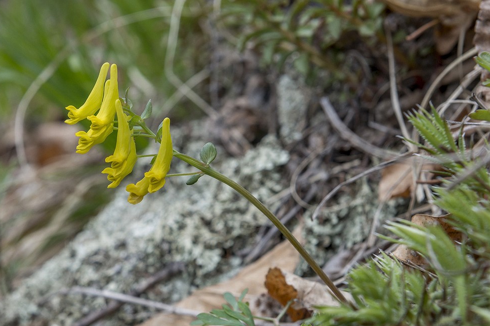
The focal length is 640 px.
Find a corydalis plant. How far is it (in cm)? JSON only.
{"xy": [154, 179], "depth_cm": 25.1}
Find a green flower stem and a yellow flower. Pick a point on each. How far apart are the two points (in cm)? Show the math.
Green flower stem: at (268, 216), depth: about 24.3 cm
Yellow flower: at (121, 151), depth: about 25.1 cm
Difference in the image plane: about 6.3 cm
Depth difference = 25.1 - 24.3 = 0.8 cm
Distance = sqrt(difference in the image plane^2 + depth difference^2) = sqrt(6.3^2 + 0.8^2) = 6.4 cm
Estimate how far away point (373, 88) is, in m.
0.392
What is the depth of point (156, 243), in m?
0.400
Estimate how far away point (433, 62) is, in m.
0.381
